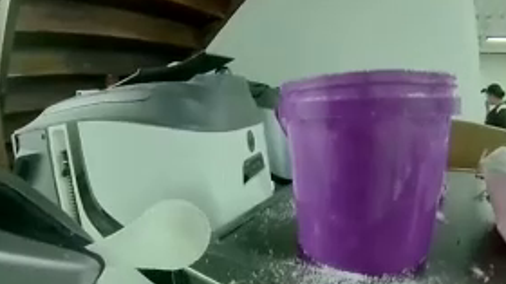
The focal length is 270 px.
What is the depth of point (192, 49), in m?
1.799
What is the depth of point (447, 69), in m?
1.166
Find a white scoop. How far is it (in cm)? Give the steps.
Location: (168, 234)
Opposite edges: (123, 265), (203, 215)
Apparent size = sqrt((203 - 123)^2 + (265 - 215)^2) = 94 px
Physical size: about 5.9 cm
Distance = focal length * physical size / apparent size = 270 * 5.9 / 94 = 16.9 cm
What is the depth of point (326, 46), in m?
1.418
